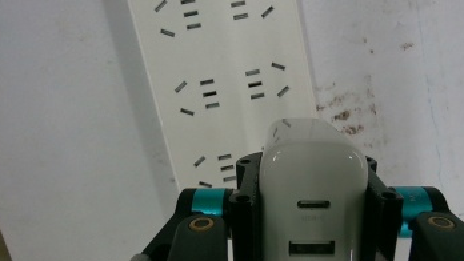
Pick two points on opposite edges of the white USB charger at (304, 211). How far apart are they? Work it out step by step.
Physical size ≈ 2.9 cm
Opposite edges: (262, 211), (362, 211)
Size in the image = 362 - 262 = 100 px
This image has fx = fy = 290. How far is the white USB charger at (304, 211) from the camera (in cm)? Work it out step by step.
Distance from the camera = focal length * physical size / size in the image = 290 * 2.9 / 100 = 8.4 cm
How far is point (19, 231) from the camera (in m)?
0.193
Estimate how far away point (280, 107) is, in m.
0.160
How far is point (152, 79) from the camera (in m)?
0.155
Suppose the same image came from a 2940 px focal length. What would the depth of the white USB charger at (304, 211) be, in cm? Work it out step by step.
Distance from the camera = focal length * physical size / size in the image = 2940 * 2.9 / 100 = 85.3 cm
